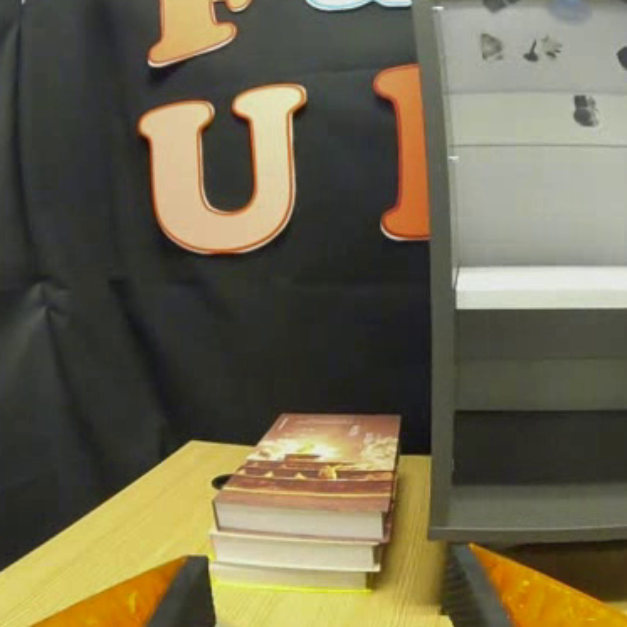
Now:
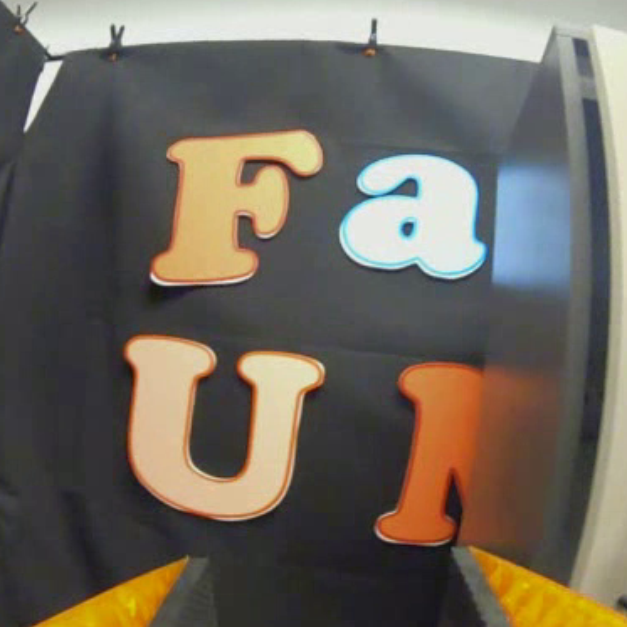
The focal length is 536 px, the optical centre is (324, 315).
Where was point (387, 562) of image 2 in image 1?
[391, 271]
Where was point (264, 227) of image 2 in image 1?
[237, 4]
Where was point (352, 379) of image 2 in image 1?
[334, 94]
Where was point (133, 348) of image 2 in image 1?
[145, 123]
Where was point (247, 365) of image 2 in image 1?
[240, 104]
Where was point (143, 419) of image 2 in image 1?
[162, 180]
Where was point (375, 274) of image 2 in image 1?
[340, 15]
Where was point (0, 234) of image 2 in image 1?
[18, 77]
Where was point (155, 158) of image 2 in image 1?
out of view
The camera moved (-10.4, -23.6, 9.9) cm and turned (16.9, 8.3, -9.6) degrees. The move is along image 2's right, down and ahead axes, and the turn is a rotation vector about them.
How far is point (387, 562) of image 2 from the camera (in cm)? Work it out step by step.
Match in image 1: (391, 271)
Lens distortion: too large to triangulate
Estimated depth ~ 70.5 cm
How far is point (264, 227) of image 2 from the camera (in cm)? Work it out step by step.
Match in image 1: (237, 4)
Lens distortion: too large to triangulate
Estimated depth ~ 84.0 cm
